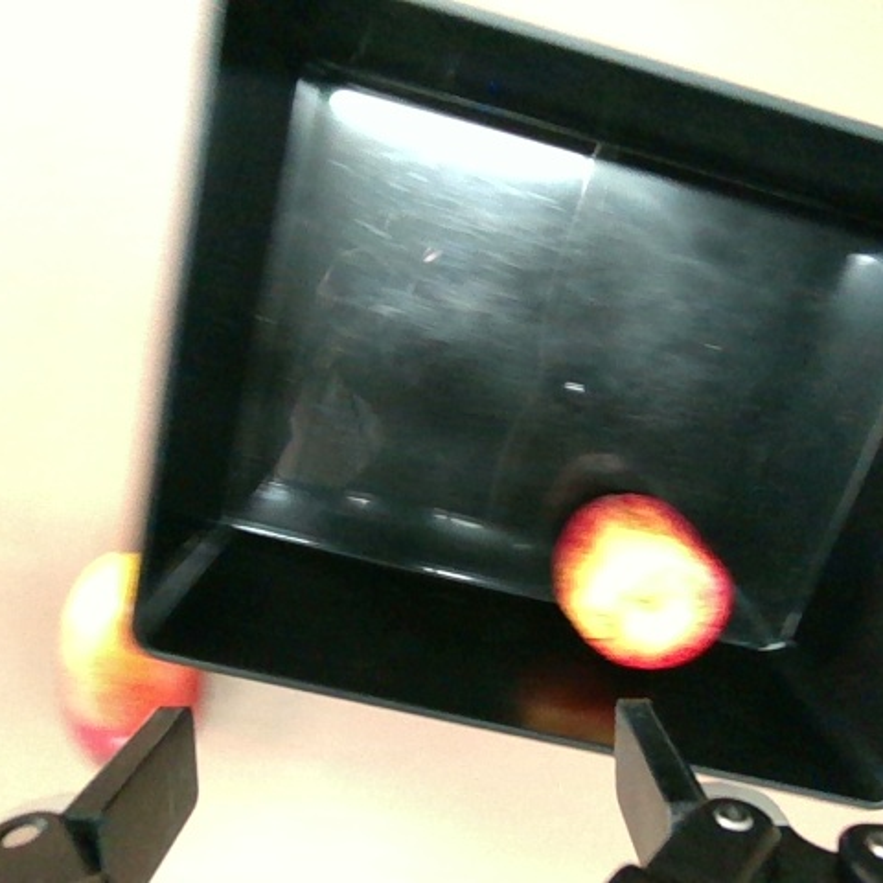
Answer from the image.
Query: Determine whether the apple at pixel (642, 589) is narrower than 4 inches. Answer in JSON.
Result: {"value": true}
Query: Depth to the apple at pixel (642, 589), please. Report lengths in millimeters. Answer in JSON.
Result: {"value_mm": 296}
